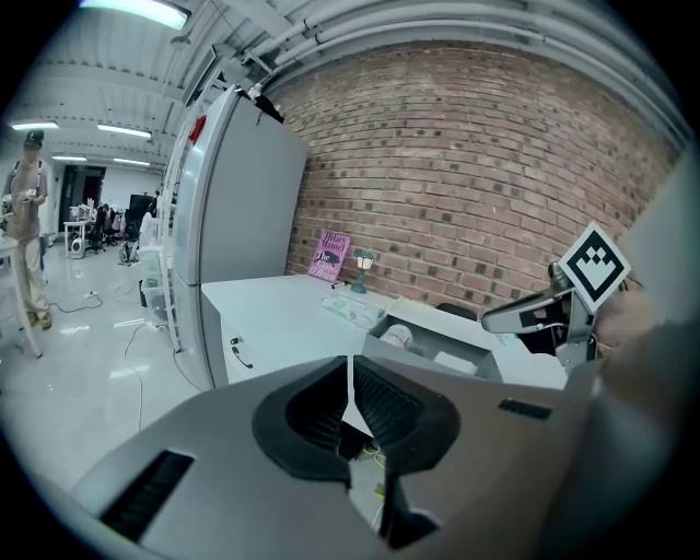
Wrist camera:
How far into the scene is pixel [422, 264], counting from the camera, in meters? 0.674 m.
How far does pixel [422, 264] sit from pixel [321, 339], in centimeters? 54.2 cm.
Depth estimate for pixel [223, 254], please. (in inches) 23.9 in.
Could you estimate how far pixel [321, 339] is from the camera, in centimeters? 33.2 cm.
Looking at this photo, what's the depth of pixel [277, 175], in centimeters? 71.3 cm.
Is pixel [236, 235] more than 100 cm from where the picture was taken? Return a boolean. False
